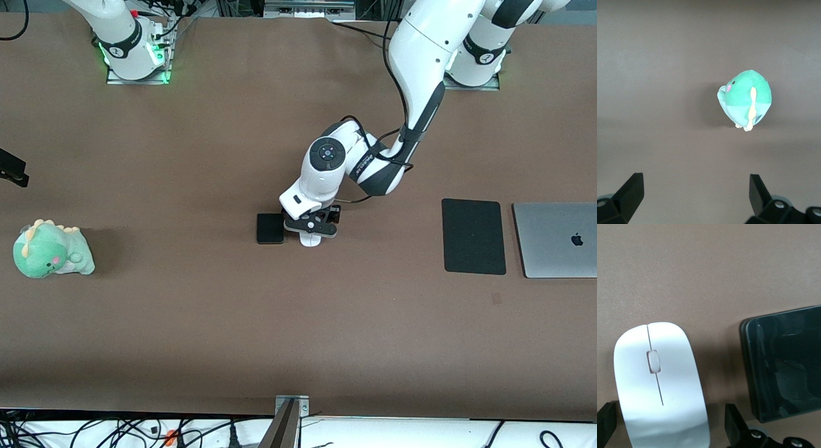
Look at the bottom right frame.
gripper move toward the white mouse at pixel <660, 385> (m; use signs: + is right and up and forward)	[-0.005, 0.032, -0.032]
gap fingertips the phone at pixel <788, 361> (m)	0.104
